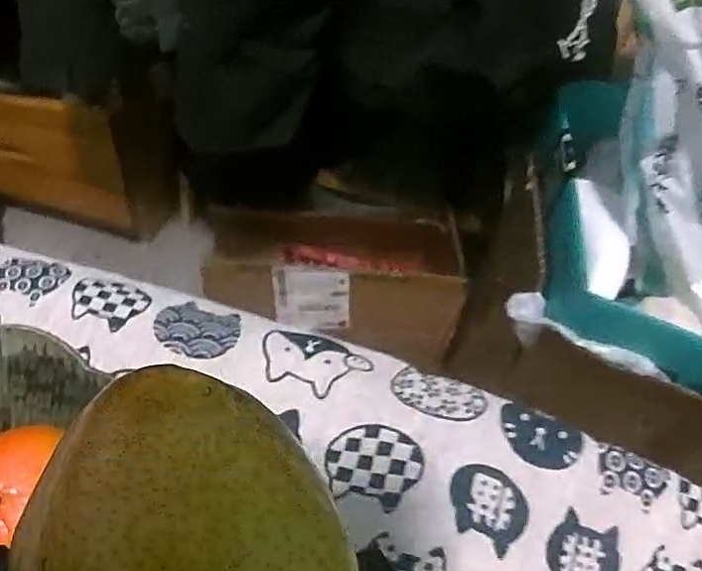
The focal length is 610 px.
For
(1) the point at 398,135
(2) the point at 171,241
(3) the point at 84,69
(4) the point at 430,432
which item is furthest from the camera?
(2) the point at 171,241

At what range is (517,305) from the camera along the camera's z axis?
40.7 centimetres

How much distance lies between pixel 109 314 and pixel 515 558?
0.696 ft

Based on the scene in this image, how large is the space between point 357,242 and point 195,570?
63.4 centimetres

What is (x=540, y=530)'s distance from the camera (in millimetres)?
232

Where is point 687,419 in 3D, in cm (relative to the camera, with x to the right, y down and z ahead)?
(25.9, 8.2, 40.4)

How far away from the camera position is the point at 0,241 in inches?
31.66

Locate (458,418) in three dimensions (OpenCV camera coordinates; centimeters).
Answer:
(4.6, 5.3, 24.9)

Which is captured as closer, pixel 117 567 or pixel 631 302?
pixel 117 567

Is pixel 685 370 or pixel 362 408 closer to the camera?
pixel 362 408

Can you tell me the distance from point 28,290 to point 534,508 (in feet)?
0.85

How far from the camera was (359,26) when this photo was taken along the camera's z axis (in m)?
0.48

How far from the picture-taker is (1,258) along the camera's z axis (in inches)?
11.46

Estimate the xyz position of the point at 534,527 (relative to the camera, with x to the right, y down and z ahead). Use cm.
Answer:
(8.0, 9.3, 23.2)

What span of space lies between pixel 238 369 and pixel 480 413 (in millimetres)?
106

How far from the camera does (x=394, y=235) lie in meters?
0.69

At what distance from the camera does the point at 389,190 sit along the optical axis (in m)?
0.75

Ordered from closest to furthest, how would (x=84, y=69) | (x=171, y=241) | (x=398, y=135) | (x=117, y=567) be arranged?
(x=117, y=567), (x=84, y=69), (x=398, y=135), (x=171, y=241)

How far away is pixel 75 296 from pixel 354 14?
0.33m

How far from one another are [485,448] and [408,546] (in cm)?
5.4

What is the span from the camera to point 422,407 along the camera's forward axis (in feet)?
0.83

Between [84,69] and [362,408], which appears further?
[84,69]

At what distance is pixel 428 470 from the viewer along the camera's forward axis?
0.23 meters
